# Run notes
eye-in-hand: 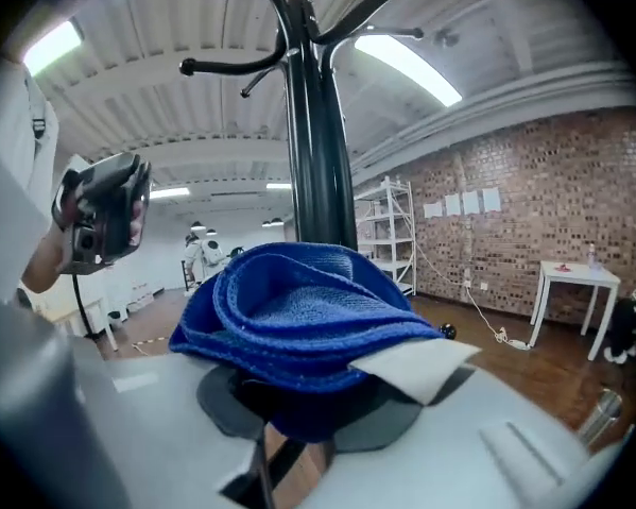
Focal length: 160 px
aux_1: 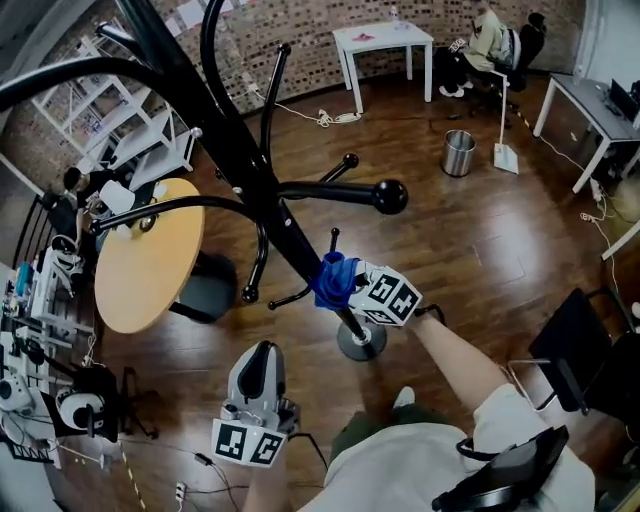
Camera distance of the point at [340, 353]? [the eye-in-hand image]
0.06 metres.
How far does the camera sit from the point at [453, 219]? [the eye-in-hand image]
1.72 metres.
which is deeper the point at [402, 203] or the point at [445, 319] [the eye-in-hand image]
The point at [402, 203].
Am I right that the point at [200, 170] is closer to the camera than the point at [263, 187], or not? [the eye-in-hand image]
Yes.
